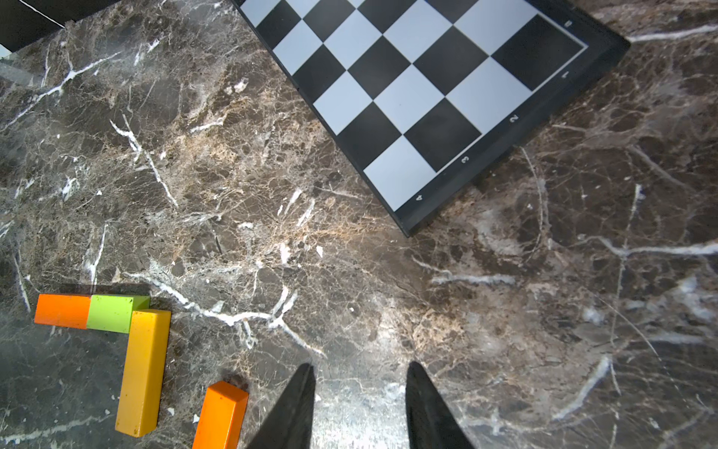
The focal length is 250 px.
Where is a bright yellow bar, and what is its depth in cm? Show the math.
Location: (138, 410)
Opposite edges: (124, 369), (162, 375)
Size in pixels = √((162 − 124)² + (375 − 369)²) = 38 px
True size ≈ 3.3 cm
Depth = focal length × true size ÷ size in pixels = 250 × 3.3 ÷ 38 = 21.7 cm
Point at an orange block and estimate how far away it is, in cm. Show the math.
Location: (225, 399)
Opposite edges: (201, 413), (242, 423)
Size in pixels = √((242 − 201)² + (423 − 413)²) = 42 px
True size ≈ 3.2 cm
Depth = focal length × true size ÷ size in pixels = 250 × 3.2 ÷ 42 = 19.0 cm
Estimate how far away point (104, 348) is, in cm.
24.9
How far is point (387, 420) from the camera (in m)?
0.161
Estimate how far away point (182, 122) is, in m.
0.264
